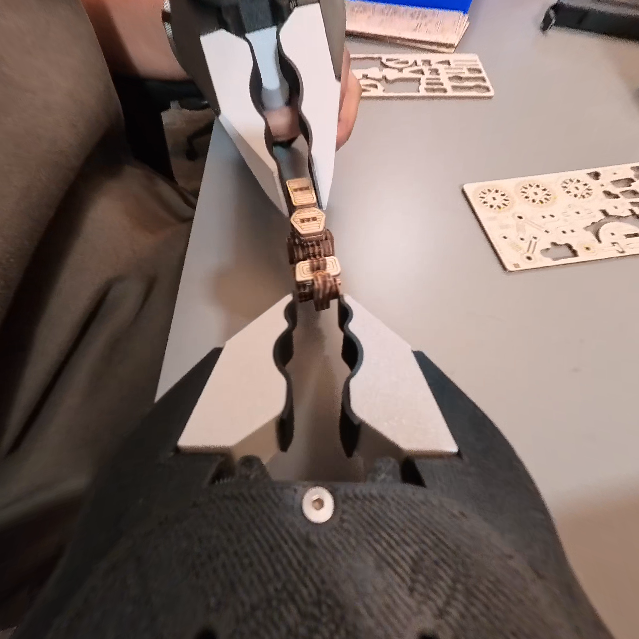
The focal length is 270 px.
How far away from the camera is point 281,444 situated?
0.243 ft

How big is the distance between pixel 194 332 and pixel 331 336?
91 mm

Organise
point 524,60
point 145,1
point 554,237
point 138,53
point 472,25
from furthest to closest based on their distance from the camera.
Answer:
point 472,25 → point 524,60 → point 138,53 → point 145,1 → point 554,237

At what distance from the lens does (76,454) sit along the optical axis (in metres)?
0.147

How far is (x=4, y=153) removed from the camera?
120 millimetres

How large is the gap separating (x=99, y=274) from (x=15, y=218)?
3.9 cm

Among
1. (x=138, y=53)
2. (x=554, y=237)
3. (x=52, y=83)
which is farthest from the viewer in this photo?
(x=138, y=53)

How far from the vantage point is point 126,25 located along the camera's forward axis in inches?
9.53

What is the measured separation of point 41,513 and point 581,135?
505 millimetres

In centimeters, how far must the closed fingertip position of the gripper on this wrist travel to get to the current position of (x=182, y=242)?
13.3

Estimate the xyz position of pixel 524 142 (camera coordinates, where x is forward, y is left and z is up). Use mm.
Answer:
(258, -197, 170)

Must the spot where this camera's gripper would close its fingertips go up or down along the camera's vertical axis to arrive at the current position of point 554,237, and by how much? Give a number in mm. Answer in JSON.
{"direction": "up", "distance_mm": 48}

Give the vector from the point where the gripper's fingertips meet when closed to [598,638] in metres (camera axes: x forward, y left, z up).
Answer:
(-0.114, -0.041, -0.061)

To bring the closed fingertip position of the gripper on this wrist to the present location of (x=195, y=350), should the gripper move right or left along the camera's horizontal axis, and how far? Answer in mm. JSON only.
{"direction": "left", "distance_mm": 80}

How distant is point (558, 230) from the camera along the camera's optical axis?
0.209 metres

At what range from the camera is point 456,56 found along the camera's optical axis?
1.062 feet

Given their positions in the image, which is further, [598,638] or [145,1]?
[145,1]

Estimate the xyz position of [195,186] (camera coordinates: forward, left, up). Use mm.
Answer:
(1297, 601, 643)

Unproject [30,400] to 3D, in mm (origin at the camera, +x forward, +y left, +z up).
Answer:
(130, 140, -39)

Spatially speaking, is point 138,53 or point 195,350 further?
point 138,53

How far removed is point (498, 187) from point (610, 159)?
0.118 m

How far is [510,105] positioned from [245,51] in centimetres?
29.1

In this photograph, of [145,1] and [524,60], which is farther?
[524,60]

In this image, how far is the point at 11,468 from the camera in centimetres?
13.1

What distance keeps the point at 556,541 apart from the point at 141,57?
1.378 ft

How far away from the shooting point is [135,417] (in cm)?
17.0

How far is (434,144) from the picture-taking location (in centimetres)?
25.9
